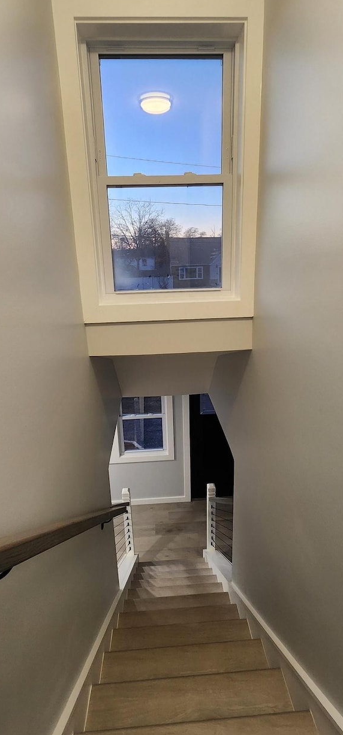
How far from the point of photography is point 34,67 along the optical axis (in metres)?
1.23

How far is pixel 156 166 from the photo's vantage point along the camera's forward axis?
1.94 m

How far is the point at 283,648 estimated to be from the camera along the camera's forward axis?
166cm

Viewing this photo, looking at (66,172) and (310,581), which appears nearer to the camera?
(310,581)

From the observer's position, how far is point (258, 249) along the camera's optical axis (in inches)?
69.4

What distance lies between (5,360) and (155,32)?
1665 millimetres

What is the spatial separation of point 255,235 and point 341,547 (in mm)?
1379

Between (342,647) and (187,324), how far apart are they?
1.47m

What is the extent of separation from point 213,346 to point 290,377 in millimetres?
717

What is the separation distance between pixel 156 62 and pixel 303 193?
1251mm

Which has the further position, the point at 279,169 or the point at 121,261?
the point at 121,261

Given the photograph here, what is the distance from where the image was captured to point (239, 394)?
2411mm

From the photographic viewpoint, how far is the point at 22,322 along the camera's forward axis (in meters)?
1.07

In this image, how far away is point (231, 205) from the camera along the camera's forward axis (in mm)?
1990

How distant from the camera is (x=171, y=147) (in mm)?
1920

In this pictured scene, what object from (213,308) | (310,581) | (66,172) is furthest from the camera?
(213,308)

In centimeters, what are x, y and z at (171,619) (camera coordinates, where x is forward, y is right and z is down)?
(242, 0, 160)

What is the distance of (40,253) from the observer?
4.11 ft

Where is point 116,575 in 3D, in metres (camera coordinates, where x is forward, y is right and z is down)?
(2.66, -0.39, 1.45)

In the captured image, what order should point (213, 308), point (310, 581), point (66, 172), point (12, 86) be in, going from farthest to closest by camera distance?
point (213, 308), point (66, 172), point (310, 581), point (12, 86)

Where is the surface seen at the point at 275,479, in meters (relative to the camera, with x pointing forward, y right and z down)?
(1.71, 0.48, 0.51)

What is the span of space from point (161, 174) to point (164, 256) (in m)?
0.43
